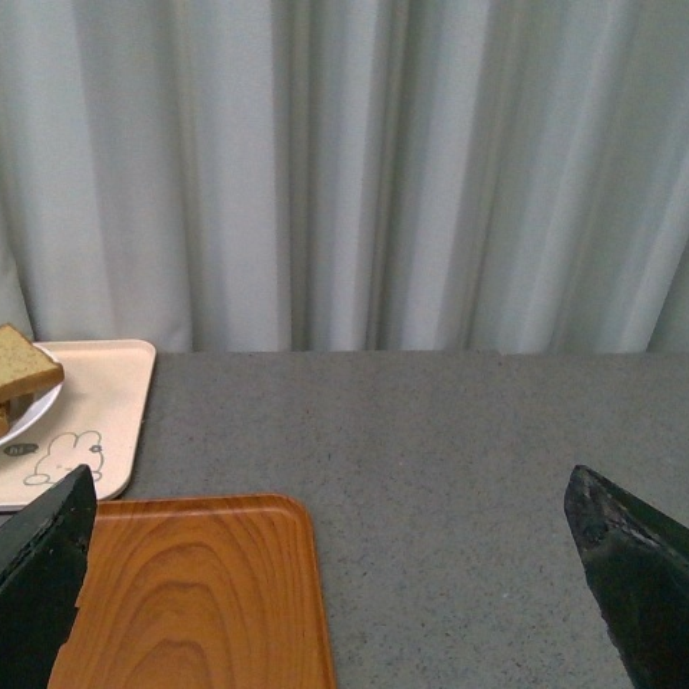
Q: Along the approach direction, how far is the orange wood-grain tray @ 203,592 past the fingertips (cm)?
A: Something like 18.9 centimeters.
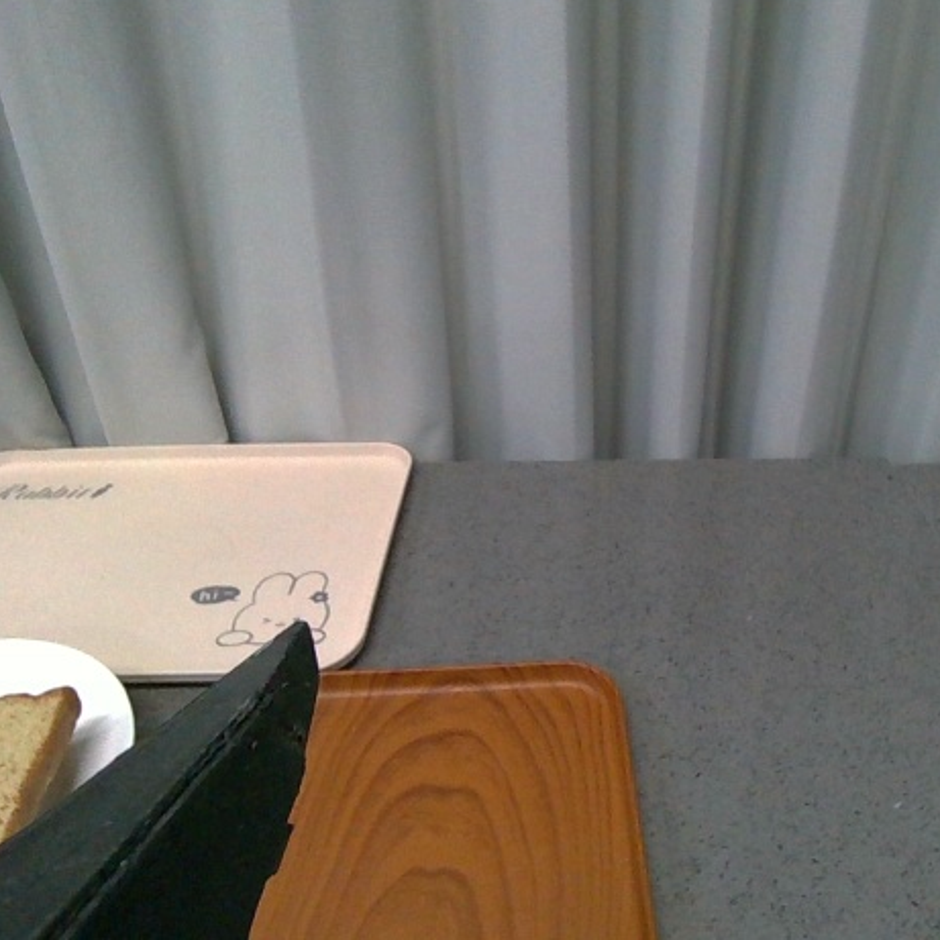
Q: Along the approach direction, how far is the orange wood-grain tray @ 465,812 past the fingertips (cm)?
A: Something like 18.4 centimeters.
